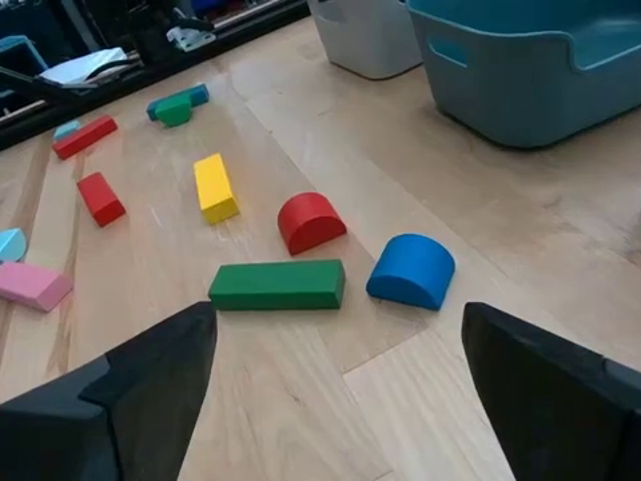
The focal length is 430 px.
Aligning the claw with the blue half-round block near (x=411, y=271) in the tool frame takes 4.3 cm to the right and 2.9 cm down.
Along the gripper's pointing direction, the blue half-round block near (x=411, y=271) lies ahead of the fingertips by 9.0 cm.
